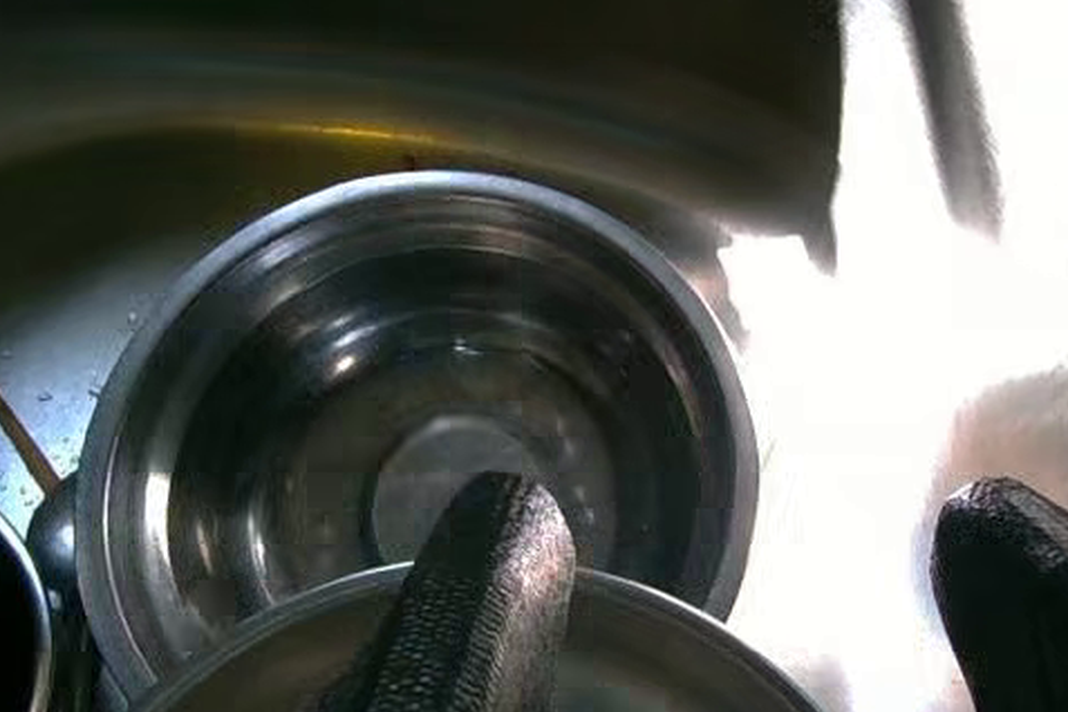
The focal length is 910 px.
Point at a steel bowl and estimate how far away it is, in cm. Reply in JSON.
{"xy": [408, 334], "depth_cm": 30.1}
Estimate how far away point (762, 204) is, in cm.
34.9
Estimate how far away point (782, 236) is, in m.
0.34
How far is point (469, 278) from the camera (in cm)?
29.6
